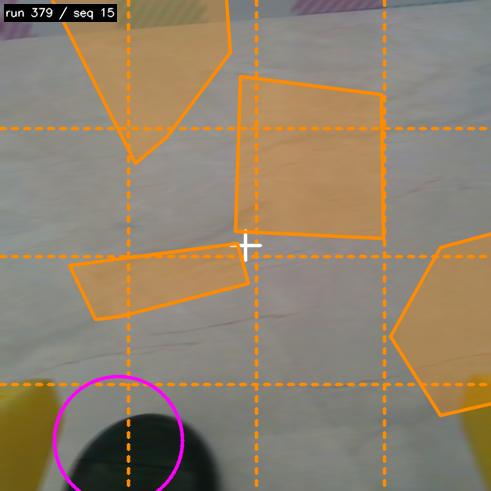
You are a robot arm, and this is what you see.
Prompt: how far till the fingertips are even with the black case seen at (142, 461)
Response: 1.6 centimetres more.

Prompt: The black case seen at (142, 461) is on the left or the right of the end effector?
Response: Left, as far as I can tell.

